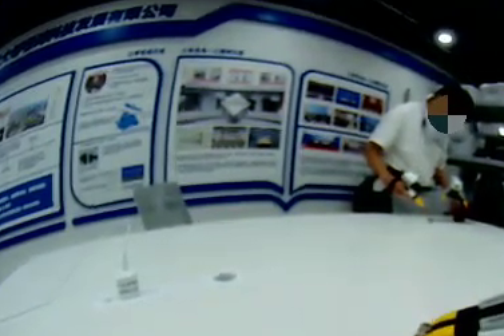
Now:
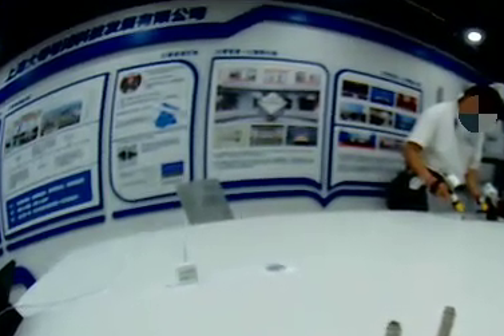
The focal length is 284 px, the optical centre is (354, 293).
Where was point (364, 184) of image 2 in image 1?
[326, 187]
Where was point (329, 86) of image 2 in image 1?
[294, 87]
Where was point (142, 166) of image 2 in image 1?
[103, 170]
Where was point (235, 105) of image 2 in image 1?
[198, 105]
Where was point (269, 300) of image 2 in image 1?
[215, 317]
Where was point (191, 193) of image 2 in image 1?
[148, 198]
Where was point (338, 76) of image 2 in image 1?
[304, 77]
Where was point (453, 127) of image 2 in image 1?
[421, 128]
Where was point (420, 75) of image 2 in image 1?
[387, 77]
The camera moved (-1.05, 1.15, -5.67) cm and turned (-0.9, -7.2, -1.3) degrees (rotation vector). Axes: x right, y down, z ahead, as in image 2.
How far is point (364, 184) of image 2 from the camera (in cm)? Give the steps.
Match in image 1: (326, 187)
Lens distortion: too large to triangulate
Estimated depth: about 246.9 cm
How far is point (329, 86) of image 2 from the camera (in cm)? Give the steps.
Match in image 1: (294, 87)
Lens distortion: too large to triangulate
Estimated depth: about 188.5 cm
